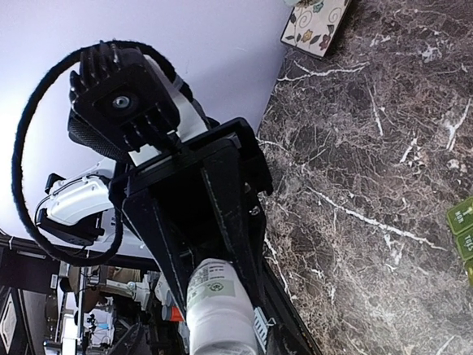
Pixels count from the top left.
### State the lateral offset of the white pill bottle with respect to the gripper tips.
0.4 cm to the right

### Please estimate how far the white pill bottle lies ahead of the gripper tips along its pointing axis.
roughly 0.9 cm

